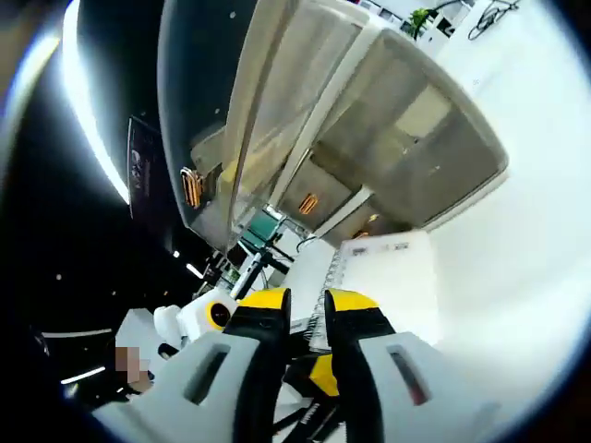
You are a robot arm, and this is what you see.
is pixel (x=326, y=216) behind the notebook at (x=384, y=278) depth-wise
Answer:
Yes.
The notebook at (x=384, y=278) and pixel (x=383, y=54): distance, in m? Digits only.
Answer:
0.16
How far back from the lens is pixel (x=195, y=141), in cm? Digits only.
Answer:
8
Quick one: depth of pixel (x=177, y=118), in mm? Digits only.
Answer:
70
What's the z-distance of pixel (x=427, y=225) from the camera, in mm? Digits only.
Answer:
155
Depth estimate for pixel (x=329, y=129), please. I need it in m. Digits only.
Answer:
0.14
